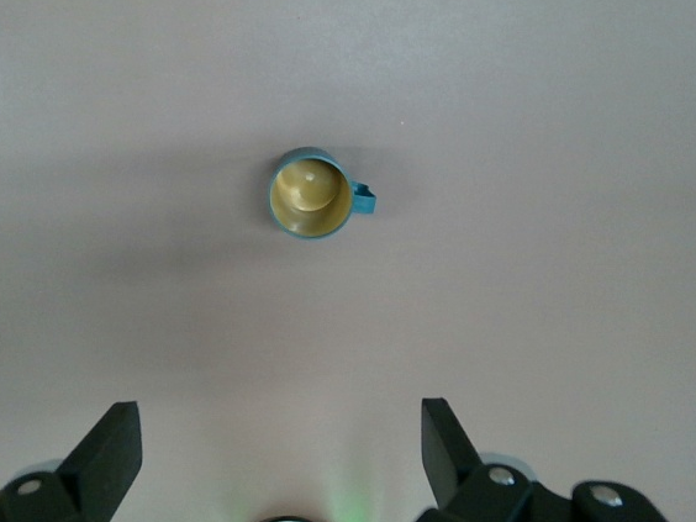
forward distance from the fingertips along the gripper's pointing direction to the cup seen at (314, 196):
38.4 centimetres
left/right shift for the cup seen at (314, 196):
Right: 1.6 centimetres
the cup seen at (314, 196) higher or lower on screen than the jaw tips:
Higher
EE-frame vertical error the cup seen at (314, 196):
Up: 5.9 centimetres
